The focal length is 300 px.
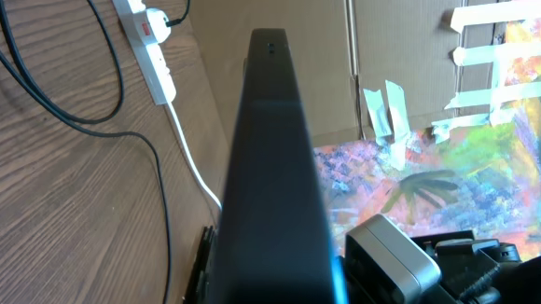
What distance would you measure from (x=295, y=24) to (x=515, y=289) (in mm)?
806

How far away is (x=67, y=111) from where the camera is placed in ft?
1.054

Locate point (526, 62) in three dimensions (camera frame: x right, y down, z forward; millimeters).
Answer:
(770, -268, 903)

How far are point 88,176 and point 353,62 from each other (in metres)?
0.779

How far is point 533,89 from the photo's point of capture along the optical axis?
3.084 feet

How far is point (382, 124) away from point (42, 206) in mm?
927

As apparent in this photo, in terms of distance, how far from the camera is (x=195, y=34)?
86.8 centimetres

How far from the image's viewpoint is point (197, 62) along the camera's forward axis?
84.3 centimetres

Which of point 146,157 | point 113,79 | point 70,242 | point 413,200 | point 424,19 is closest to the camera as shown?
point 70,242

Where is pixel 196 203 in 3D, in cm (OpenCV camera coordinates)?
(-15.6, 10.9, 63.8)

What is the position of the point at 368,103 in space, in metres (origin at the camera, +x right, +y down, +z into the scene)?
(0.309, -0.154, 0.952)

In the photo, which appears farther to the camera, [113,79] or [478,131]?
[478,131]

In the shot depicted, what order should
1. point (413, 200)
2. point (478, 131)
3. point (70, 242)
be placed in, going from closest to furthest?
point (70, 242)
point (478, 131)
point (413, 200)

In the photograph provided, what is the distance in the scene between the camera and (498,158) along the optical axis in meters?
1.046

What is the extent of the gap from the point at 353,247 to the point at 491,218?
1307 millimetres

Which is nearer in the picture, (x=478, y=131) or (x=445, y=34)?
(x=445, y=34)

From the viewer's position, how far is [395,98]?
0.945 metres

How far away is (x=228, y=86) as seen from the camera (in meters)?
0.935

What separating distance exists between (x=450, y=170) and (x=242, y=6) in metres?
0.888

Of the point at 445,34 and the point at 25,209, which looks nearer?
the point at 25,209

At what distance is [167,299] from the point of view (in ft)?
0.212

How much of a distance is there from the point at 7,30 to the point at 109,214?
209mm

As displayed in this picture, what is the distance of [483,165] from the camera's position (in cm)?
105.8
